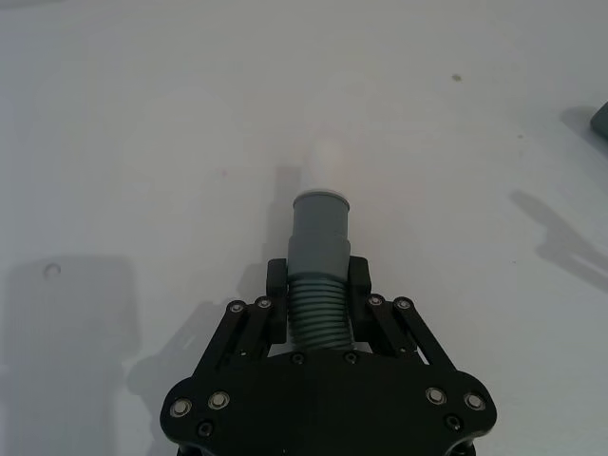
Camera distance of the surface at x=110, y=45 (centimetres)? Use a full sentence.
In camera coordinates, the surface at x=110, y=45 has a depth of 19.3 cm.
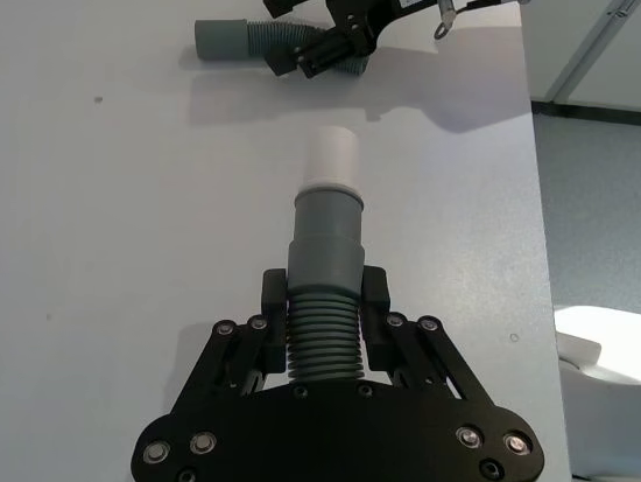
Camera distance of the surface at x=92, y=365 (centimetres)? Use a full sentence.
In camera coordinates, the surface at x=92, y=365 has a depth of 21.1 cm.
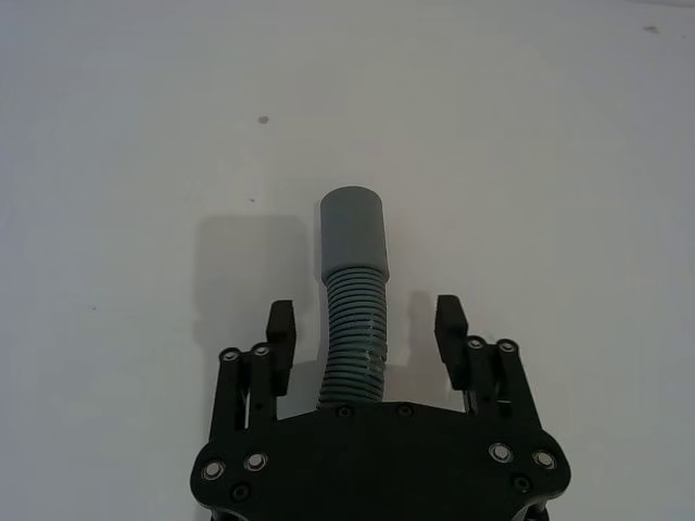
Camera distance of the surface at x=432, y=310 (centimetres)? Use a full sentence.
In camera coordinates, the surface at x=432, y=310 has a depth of 17.0 cm.
